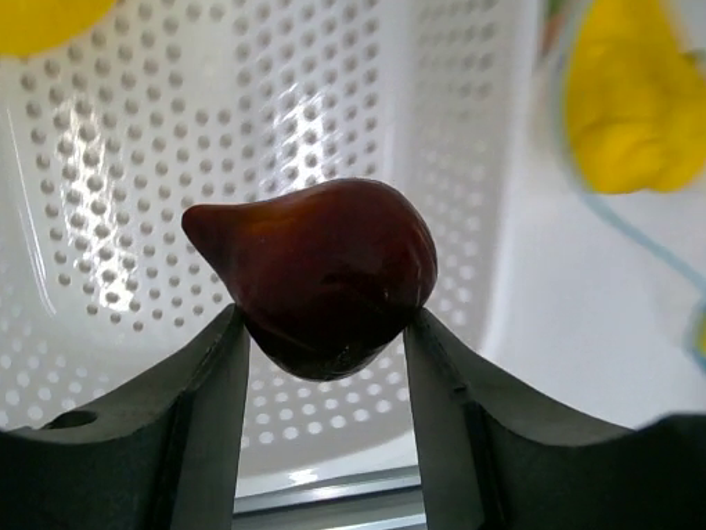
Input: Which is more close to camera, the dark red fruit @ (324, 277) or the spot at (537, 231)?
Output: the dark red fruit @ (324, 277)
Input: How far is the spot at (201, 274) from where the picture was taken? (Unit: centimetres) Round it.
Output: 28 centimeters
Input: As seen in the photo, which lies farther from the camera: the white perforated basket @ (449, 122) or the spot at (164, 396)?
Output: the white perforated basket @ (449, 122)
